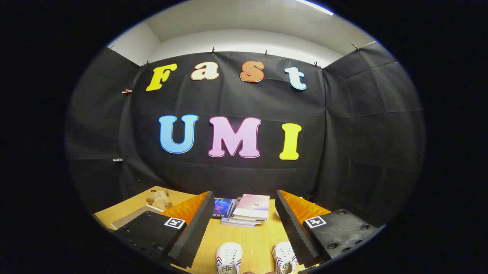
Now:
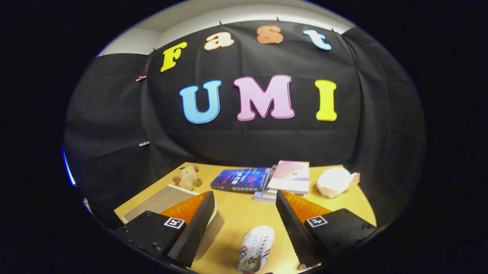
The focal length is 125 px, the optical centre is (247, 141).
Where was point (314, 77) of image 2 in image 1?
[282, 120]
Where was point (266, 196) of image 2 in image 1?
[232, 221]
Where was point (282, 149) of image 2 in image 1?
[246, 184]
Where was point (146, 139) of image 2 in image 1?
[120, 156]
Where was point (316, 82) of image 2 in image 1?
[283, 125]
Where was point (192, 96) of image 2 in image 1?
[170, 125]
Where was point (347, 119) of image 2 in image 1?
[308, 157]
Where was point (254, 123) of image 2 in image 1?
[223, 160]
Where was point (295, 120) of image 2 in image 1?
[260, 159]
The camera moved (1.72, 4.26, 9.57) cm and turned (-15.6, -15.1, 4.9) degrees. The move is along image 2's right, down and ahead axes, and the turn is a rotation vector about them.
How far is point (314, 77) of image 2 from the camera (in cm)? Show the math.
Same point in image 1: (282, 120)
Lens distortion: too large to triangulate
Depth ≈ 63.1 cm
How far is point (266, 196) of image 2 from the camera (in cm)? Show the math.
Same point in image 1: (232, 221)
Lens distortion: too large to triangulate
Depth ≈ 46.1 cm
